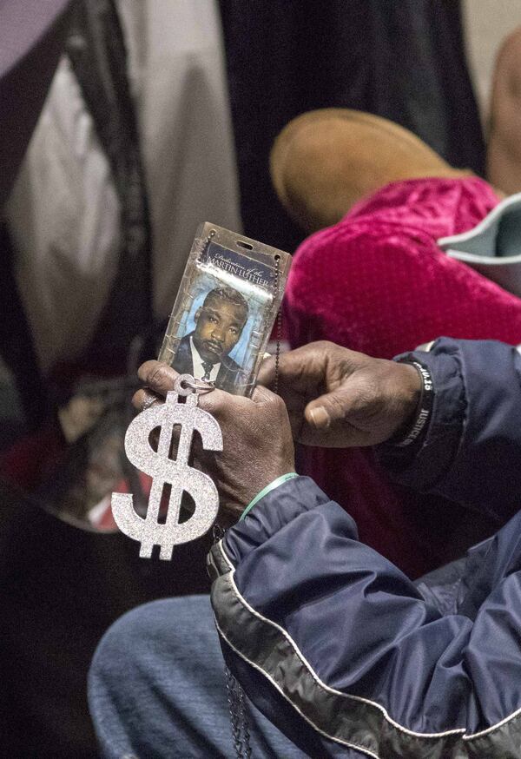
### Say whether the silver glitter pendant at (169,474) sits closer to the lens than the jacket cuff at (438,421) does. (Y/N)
Y

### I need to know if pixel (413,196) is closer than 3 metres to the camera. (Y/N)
Y

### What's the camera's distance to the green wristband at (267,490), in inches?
39 inches

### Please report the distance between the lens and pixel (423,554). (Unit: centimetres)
135 centimetres

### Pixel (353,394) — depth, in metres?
1.16 metres

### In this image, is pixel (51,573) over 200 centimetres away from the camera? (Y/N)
N

